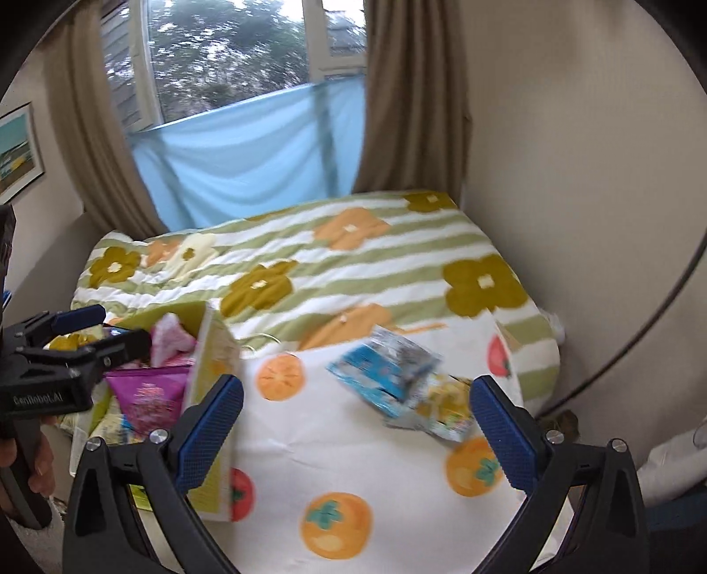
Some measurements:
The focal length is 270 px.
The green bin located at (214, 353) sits 31.9 centimetres from the camera.
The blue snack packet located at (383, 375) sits 33.3 centimetres from the camera.
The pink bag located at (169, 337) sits 32.4 centimetres from the camera.
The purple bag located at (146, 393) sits 24.2 centimetres from the camera.
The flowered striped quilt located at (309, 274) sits 85.0 centimetres from the camera.
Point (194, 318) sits 37.0 centimetres from the camera.
